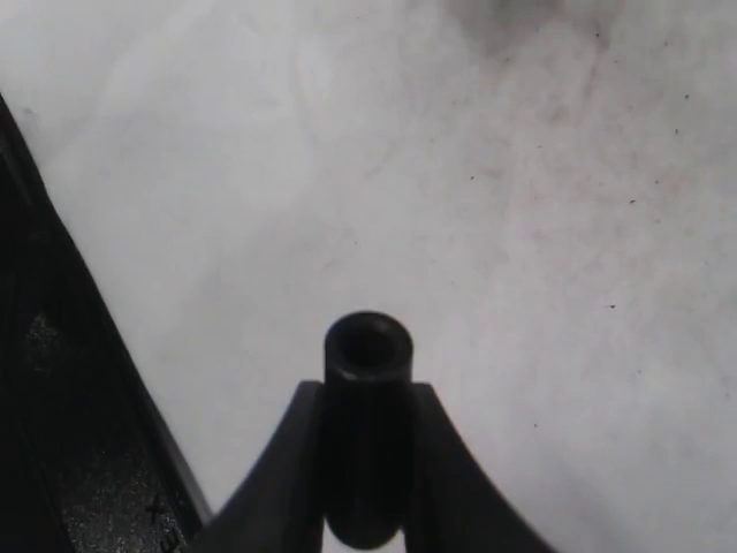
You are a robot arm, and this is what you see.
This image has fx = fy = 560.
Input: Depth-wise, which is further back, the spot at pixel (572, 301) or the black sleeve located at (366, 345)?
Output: The spot at pixel (572, 301) is further.
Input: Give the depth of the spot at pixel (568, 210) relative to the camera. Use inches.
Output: Its depth is about 9.5 inches.
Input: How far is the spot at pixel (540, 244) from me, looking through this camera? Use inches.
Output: It's roughly 9.6 inches from the lens.
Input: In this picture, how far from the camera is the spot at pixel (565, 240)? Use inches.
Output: I'd estimate 9.5 inches.
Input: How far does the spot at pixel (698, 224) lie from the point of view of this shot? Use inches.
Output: Close to 8.8 inches.
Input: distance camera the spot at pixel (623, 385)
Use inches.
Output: It's roughly 8.5 inches from the lens.
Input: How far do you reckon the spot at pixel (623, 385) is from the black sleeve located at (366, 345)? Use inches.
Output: I get 6.0 inches.
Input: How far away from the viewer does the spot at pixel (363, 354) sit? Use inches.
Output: 4.0 inches.
